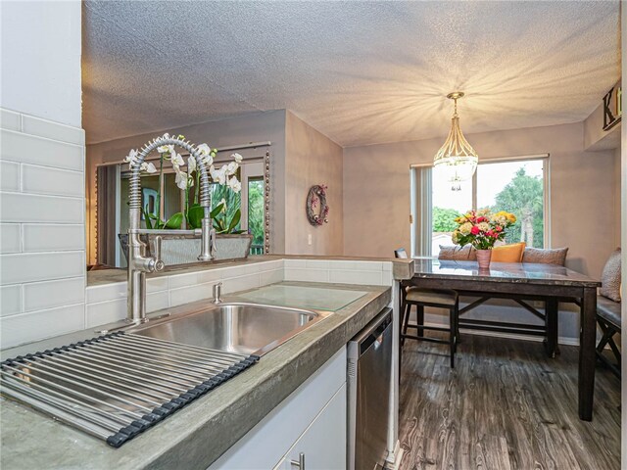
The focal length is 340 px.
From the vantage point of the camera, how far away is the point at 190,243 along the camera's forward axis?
1.46 meters

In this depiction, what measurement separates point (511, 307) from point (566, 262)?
76 centimetres

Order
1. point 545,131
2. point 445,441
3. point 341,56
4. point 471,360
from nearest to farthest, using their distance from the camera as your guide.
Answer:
1. point 445,441
2. point 341,56
3. point 471,360
4. point 545,131

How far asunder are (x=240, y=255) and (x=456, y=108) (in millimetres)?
2514

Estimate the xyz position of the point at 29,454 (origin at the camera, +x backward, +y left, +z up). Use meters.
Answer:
(-0.44, 0.37, -0.29)

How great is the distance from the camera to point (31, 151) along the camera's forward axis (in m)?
0.85

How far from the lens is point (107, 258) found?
448 cm

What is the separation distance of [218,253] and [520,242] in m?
3.66

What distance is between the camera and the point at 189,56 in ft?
7.66

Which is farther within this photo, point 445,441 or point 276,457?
point 445,441

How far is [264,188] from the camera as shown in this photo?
3412 mm

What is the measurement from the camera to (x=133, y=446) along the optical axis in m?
0.45

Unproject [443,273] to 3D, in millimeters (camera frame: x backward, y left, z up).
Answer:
(-2615, -1005, -300)

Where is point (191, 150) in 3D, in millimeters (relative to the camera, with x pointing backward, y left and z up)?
(-1139, 411, 286)

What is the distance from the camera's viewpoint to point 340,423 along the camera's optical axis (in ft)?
3.67

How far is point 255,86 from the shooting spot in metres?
2.80

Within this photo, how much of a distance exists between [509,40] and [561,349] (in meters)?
3.06

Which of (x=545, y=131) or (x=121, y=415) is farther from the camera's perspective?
(x=545, y=131)

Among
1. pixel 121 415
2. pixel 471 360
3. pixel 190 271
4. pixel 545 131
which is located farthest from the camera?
pixel 545 131

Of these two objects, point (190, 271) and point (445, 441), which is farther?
point (445, 441)

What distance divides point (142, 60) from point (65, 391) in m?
2.48

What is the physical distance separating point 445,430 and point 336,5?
2.53 metres

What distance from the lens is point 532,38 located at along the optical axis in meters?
2.10
